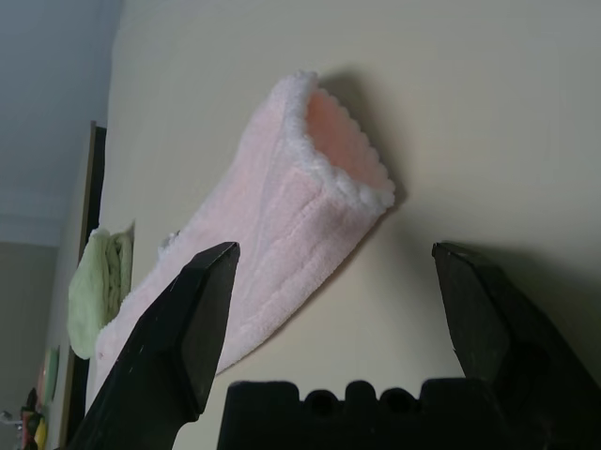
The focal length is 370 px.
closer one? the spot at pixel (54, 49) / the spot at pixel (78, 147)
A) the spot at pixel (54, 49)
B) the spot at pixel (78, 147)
A)
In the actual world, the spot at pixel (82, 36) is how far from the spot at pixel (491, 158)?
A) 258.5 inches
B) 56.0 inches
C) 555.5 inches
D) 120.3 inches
B)
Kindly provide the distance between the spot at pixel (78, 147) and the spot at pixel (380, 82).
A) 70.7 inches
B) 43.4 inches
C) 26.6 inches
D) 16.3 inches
A)
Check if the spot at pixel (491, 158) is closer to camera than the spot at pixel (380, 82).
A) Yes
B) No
A)
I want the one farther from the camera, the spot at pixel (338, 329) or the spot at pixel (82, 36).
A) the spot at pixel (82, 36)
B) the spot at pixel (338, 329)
A)
